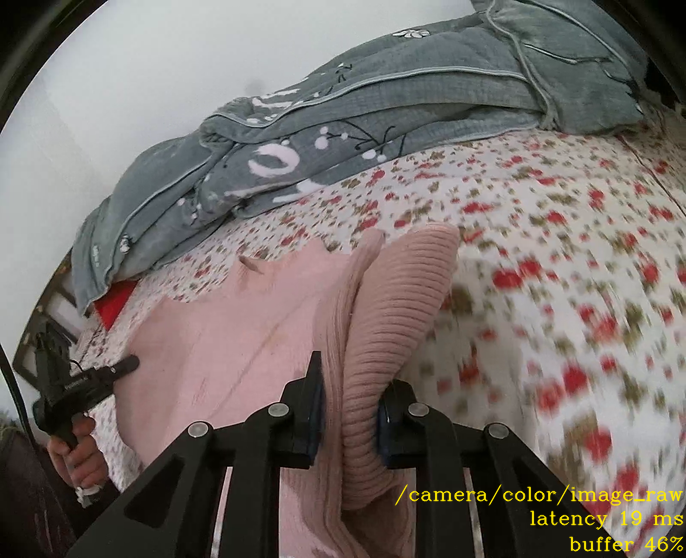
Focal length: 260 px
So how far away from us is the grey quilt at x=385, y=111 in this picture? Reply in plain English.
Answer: Along the camera's viewing axis, the grey quilt at x=385, y=111 is 32.8 centimeters out.
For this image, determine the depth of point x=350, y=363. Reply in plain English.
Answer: Point x=350, y=363 has a depth from the camera of 9.7 centimeters.
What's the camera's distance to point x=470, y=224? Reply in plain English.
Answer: In this image, the depth of point x=470, y=224 is roughly 22.1 centimeters.
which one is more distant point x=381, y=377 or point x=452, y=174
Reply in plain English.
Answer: Measured from the camera, the farther of point x=381, y=377 and point x=452, y=174 is point x=452, y=174.
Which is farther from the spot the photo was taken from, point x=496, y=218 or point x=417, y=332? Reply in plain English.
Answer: Between point x=417, y=332 and point x=496, y=218, the one that lies farther from the camera is point x=496, y=218.
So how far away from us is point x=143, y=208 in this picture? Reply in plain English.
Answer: Measured from the camera, point x=143, y=208 is 48.1 centimeters away.
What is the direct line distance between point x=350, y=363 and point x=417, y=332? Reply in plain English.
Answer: Taking depth into account, point x=350, y=363 and point x=417, y=332 are 2.9 centimeters apart.
